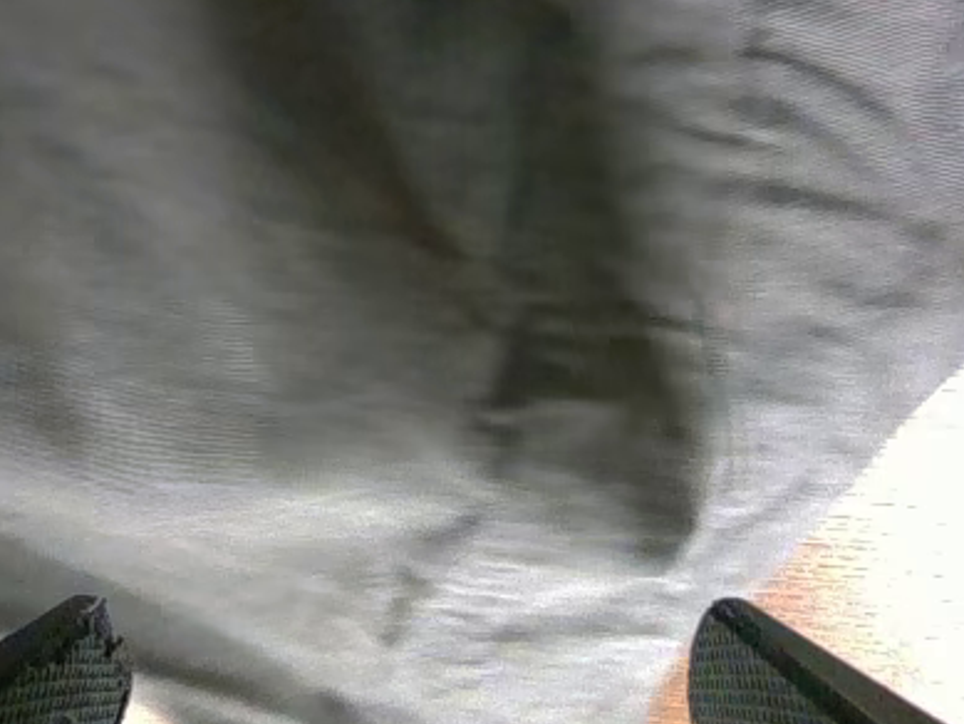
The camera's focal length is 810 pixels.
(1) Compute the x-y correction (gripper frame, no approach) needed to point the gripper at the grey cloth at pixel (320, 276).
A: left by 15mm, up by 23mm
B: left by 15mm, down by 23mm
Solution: A
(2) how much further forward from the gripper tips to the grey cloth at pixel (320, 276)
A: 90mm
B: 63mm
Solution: B
